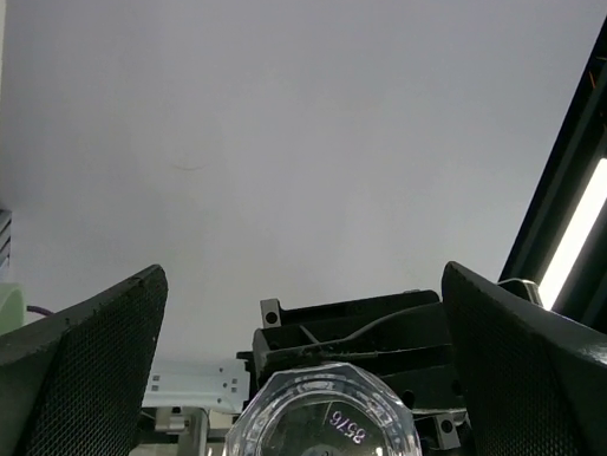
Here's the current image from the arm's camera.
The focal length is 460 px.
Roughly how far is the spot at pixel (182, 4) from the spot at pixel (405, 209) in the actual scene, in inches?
19.9 inches

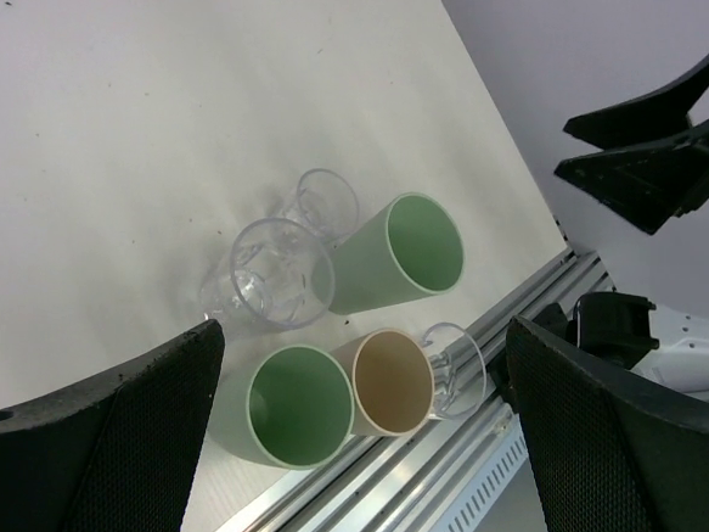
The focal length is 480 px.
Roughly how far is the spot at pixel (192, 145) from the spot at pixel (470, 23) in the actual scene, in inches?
24.9 inches

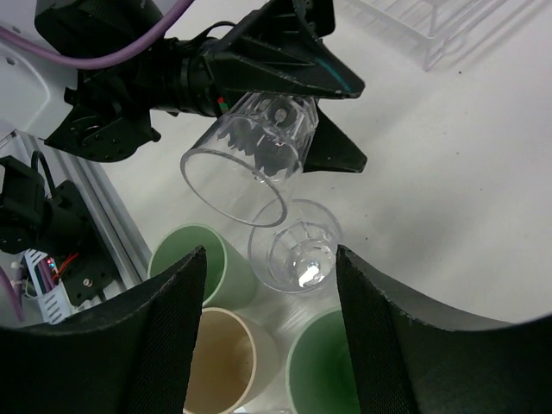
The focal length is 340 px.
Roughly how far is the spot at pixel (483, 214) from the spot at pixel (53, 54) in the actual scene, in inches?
15.1 inches

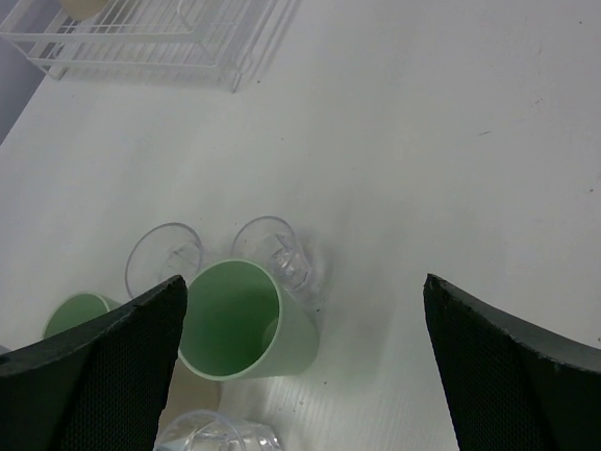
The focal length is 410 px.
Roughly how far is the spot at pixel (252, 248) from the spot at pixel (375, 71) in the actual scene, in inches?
10.4 inches

